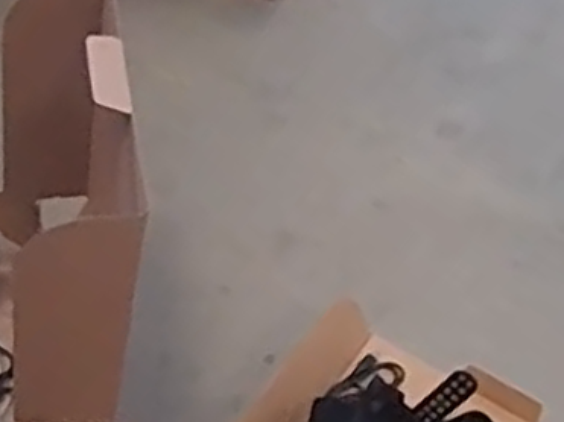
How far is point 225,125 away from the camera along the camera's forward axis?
112.4 centimetres

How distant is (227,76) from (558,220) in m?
0.400

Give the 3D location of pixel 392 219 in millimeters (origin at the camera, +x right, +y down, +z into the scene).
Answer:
(115, 10, 1077)

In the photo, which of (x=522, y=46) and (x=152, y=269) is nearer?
(x=152, y=269)

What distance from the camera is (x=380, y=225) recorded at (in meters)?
1.070

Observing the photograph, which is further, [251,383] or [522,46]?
[522,46]

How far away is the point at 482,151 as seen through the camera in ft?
3.807

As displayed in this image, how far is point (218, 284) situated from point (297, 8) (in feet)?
1.503

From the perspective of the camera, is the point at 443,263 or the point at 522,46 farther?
the point at 522,46

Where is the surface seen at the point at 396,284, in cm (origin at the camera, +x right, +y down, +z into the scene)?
(11.1, 7.5, 100.9)

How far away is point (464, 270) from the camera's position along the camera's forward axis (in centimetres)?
102.9

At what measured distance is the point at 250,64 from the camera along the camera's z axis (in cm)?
119.4

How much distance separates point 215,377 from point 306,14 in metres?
0.565

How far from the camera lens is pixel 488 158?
1155mm

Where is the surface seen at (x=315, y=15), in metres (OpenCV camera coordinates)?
(0.038, -0.248, 1.279)

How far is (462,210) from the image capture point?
109.6 cm

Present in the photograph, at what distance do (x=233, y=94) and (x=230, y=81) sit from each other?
0.023 metres

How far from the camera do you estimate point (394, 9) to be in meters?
1.308

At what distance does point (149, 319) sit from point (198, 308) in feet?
0.171

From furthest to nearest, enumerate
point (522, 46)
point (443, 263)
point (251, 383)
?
point (522, 46)
point (443, 263)
point (251, 383)

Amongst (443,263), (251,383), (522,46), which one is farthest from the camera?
(522,46)

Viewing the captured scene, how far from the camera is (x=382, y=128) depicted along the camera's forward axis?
1170mm
